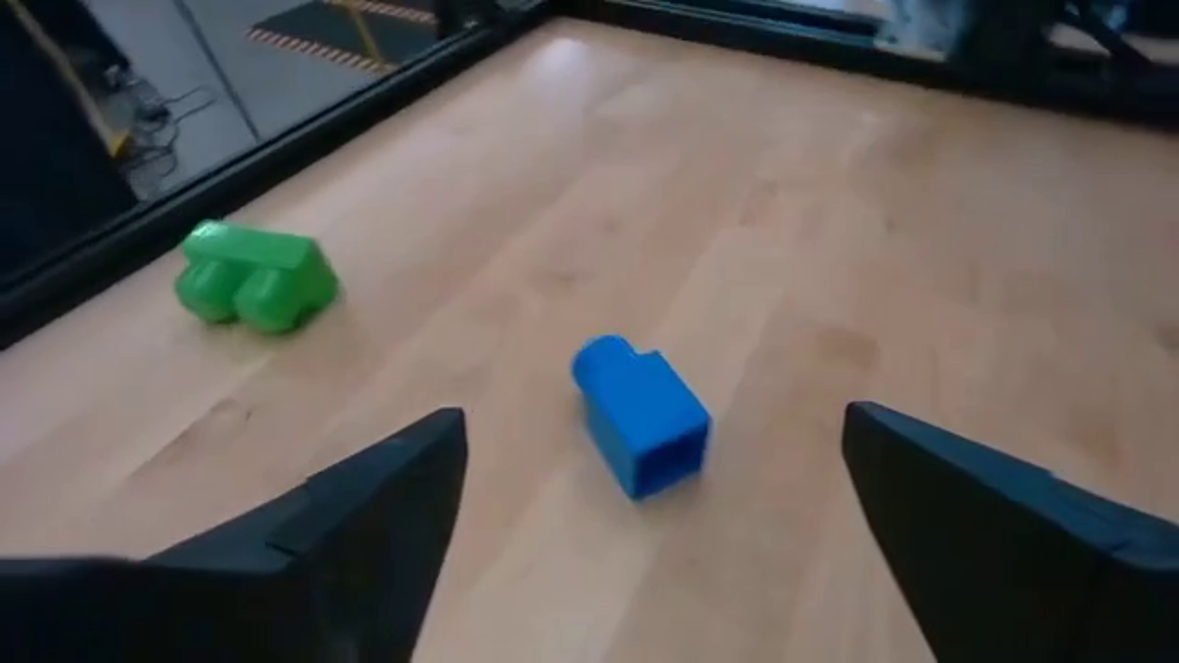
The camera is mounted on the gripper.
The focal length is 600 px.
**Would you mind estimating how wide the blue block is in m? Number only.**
0.041

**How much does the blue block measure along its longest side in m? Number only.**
0.062

